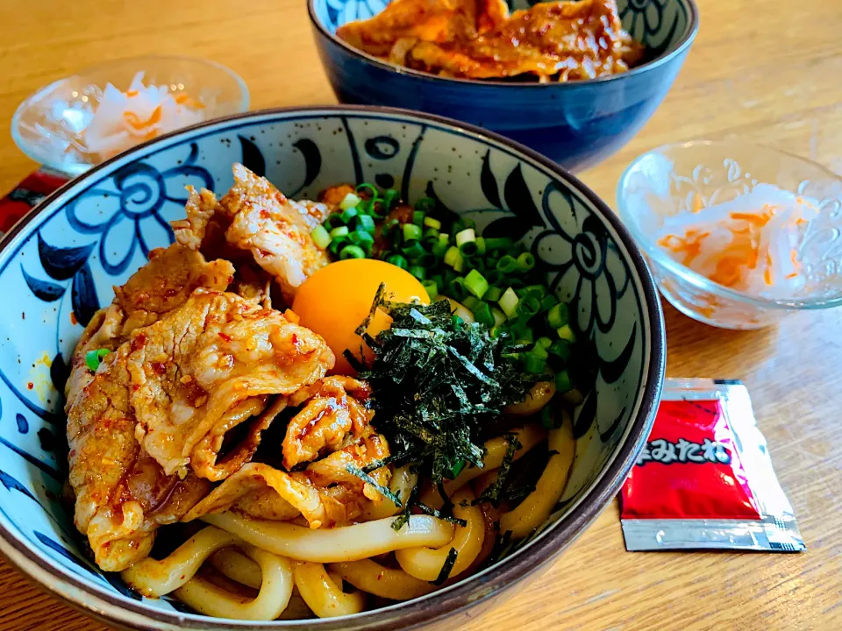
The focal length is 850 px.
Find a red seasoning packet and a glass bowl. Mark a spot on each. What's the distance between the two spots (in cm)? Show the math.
Red seasoning packet: pixel (706, 478), depth ≈ 24.1 cm
Glass bowl: pixel (83, 94), depth ≈ 35.8 cm
Offset across the image ≈ 26.4 cm
Depth offset = 35.8 − 24.1 = 11.7 cm
Distance = √(offset across the image² + depth offset²) = √(26.4² + 11.7²) = 28.9 cm
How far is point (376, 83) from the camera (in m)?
0.28
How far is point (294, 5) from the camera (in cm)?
43.6
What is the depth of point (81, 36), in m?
0.41
